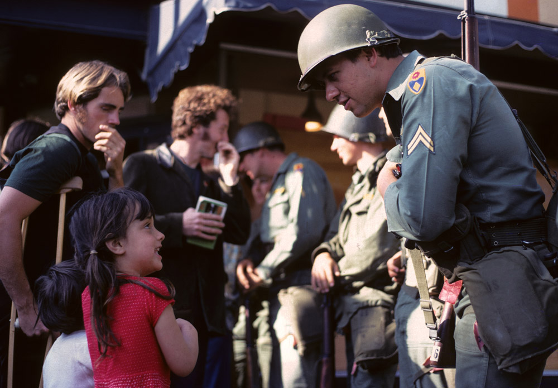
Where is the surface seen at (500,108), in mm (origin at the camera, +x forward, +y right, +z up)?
(1750, 679, 262)

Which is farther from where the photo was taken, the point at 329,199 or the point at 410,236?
the point at 329,199

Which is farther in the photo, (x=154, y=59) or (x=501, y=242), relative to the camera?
(x=154, y=59)

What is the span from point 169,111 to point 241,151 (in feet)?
5.01

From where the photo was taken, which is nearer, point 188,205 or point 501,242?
point 501,242

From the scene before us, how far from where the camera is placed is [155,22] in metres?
5.34

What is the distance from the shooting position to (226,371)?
4.38 metres

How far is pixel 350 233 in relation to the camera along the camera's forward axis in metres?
3.38

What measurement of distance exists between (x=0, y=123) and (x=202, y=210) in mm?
4318

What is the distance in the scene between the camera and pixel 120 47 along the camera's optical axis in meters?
5.77

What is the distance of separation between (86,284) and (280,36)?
3.93 m

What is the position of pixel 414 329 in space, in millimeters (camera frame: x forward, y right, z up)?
(2637, 626, -624)

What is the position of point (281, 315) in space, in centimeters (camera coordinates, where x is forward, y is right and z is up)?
(370, 2, -79)

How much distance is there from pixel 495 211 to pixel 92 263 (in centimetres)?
128

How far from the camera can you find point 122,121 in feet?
20.0

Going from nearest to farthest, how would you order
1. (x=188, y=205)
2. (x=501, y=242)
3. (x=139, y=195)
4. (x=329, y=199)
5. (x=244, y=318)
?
(x=501, y=242), (x=139, y=195), (x=188, y=205), (x=329, y=199), (x=244, y=318)

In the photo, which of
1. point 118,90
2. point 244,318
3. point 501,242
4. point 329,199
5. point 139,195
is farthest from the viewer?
point 244,318

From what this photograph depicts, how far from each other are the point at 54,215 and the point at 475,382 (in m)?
1.75

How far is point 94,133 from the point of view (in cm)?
262

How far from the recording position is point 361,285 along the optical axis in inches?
130

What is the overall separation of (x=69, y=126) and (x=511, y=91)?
5.24 meters

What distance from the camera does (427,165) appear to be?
1651mm

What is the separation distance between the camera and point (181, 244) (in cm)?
307
